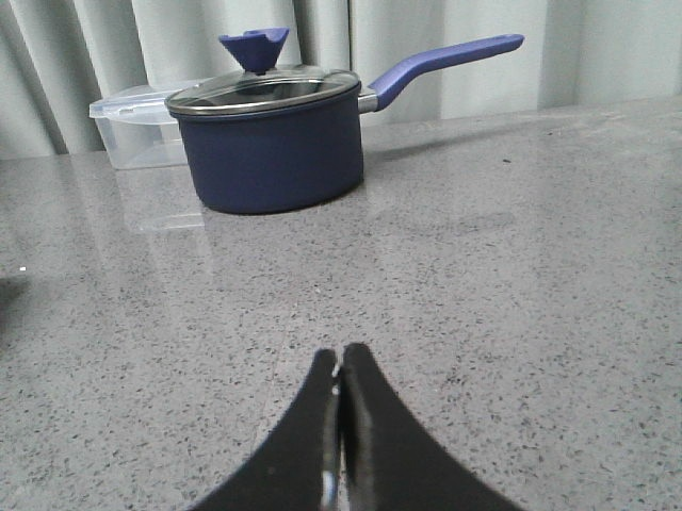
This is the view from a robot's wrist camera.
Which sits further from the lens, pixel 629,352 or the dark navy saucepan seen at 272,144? the dark navy saucepan seen at 272,144
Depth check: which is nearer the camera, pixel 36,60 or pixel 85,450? pixel 85,450
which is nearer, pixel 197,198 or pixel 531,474 pixel 531,474
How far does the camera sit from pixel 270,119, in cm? ~40.0 centimeters
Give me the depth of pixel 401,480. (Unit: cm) ~6.6 centimeters
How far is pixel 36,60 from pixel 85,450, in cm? ~62.8 centimeters
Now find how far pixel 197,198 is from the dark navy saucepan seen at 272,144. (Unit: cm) ~12.3 centimeters
